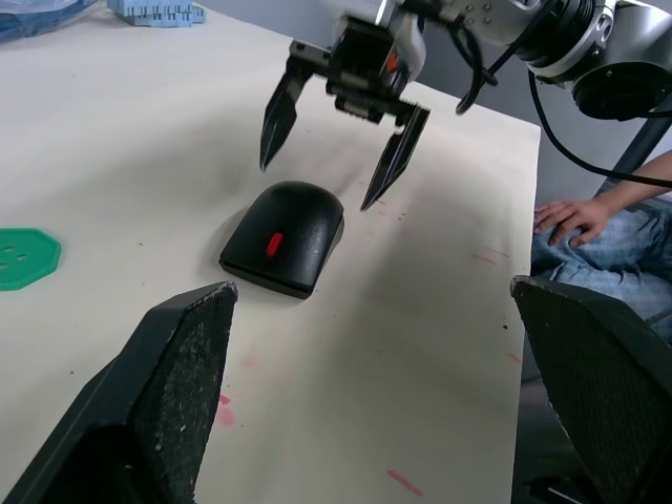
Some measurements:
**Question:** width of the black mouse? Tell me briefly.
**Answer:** 59 mm wide.

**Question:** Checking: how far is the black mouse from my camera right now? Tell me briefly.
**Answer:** Somewhere near 245 mm.

